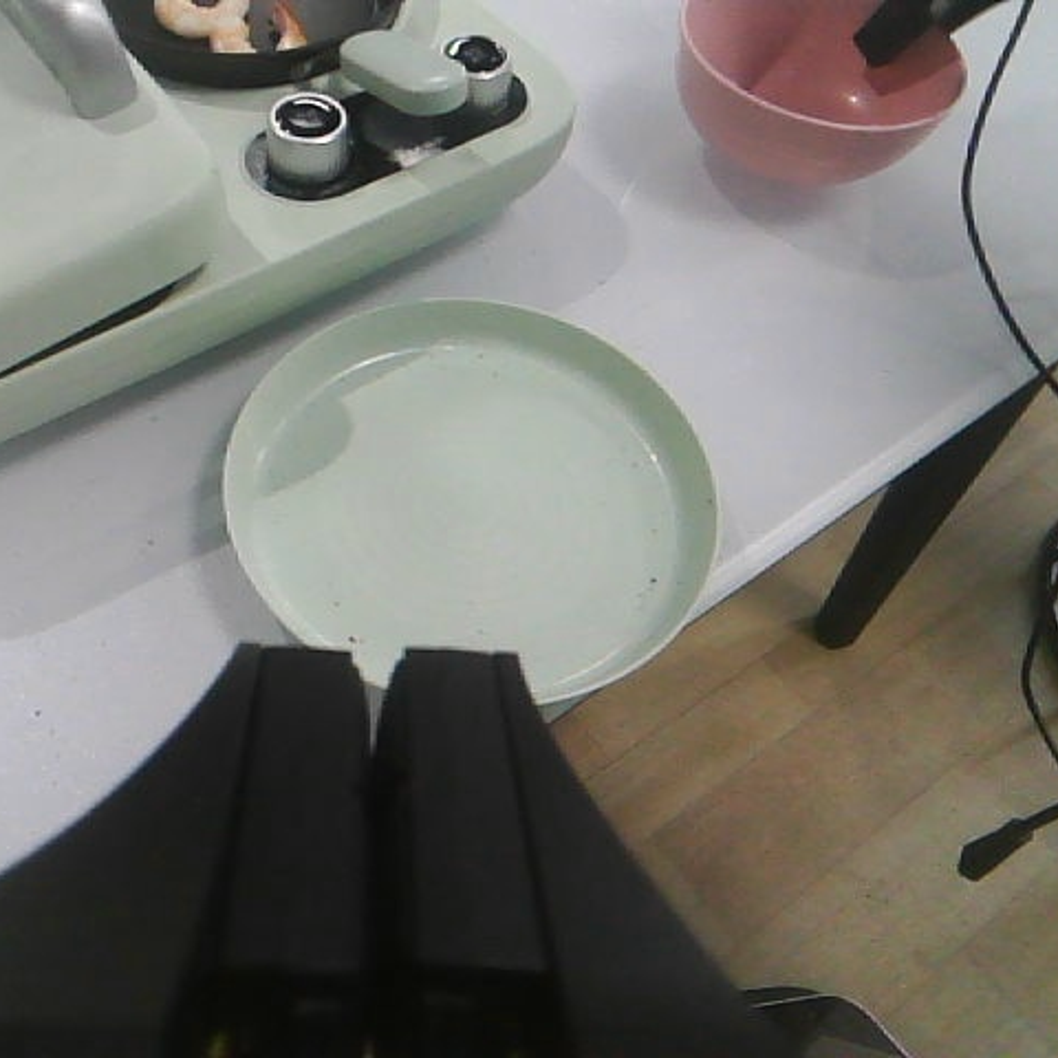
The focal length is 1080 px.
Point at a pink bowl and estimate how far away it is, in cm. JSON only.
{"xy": [801, 93], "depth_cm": 55.8}
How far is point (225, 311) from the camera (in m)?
0.41
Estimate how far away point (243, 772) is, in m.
0.09
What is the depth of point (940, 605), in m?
1.35
